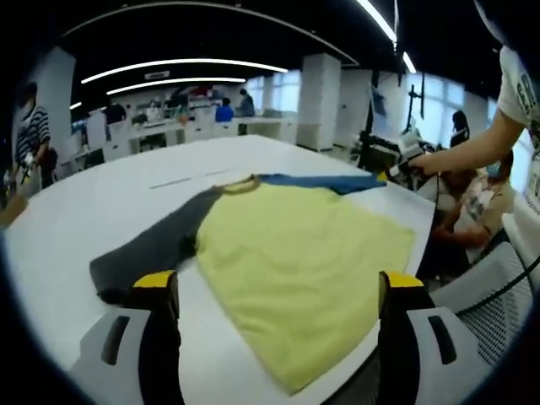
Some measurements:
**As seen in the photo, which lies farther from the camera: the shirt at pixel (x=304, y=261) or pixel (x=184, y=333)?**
the shirt at pixel (x=304, y=261)

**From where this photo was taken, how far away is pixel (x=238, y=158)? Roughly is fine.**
approx. 69 cm

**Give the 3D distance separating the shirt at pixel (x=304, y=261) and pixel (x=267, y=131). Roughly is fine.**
approx. 322 cm

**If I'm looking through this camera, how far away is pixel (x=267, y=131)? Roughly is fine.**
approx. 316 cm

